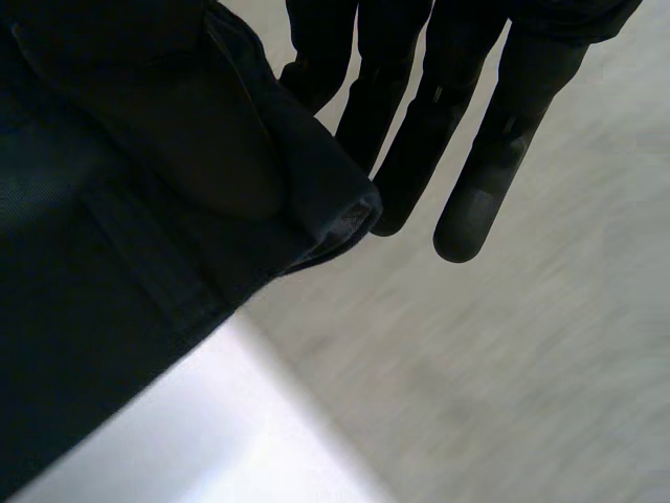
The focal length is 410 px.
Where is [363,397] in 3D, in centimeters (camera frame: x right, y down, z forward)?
(4.4, 20.1, 55.3)

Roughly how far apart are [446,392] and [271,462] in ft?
0.766

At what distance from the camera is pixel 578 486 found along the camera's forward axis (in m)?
0.497

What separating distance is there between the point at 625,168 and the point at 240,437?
55.8 centimetres

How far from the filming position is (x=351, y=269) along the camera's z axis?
0.562m

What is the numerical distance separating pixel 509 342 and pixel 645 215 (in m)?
0.222

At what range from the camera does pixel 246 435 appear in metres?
0.472

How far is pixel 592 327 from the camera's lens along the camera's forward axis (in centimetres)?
50.0

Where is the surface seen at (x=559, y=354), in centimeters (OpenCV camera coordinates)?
(28.2, 13.2, 50.7)

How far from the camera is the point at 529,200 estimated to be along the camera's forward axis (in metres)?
0.519

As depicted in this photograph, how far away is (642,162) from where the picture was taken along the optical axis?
494 mm

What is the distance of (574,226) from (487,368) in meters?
0.207

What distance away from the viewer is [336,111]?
57.4 centimetres

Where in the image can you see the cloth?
(136, 210)

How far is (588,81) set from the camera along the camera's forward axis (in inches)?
20.03
